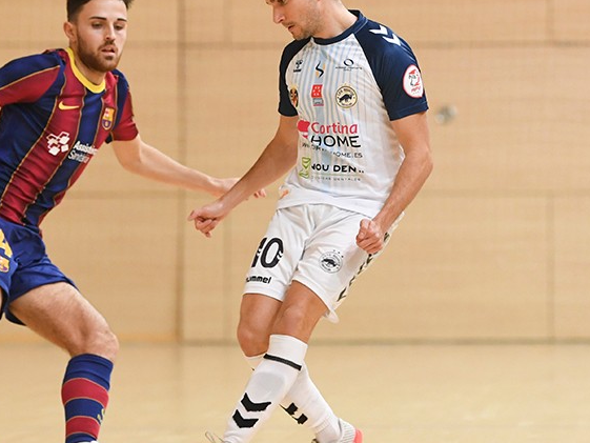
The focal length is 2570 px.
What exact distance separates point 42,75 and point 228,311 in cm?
1297

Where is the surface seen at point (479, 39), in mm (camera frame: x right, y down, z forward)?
(1609, -1591, 22472)

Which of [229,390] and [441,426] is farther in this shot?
[229,390]

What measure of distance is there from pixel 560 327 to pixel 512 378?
5.50 m

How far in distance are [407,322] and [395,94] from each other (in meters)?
13.7

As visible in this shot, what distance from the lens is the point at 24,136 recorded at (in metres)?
9.83

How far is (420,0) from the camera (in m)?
22.5

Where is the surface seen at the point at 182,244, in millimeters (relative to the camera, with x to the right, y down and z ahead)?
(-998, 205, 22735)

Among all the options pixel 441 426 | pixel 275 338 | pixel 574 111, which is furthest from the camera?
pixel 574 111

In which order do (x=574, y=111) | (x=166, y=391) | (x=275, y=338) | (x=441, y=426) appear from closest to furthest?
(x=275, y=338) → (x=441, y=426) → (x=166, y=391) → (x=574, y=111)

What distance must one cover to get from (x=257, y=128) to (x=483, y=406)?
901 cm

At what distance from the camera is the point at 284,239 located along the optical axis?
905 centimetres

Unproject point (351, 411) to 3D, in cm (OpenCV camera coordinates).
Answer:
(30, 101, 1362)

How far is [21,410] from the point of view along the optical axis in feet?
44.8

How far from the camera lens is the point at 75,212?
74.6 feet

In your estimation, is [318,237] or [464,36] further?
[464,36]

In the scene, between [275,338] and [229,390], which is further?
[229,390]

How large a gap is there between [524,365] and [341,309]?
12.9 ft

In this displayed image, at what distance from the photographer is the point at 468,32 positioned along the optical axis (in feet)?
73.8

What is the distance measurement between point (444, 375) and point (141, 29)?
6.45 meters

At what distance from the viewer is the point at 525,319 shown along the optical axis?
2236cm

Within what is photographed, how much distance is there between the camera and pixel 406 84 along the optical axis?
884 cm

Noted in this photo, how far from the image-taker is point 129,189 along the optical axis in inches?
895
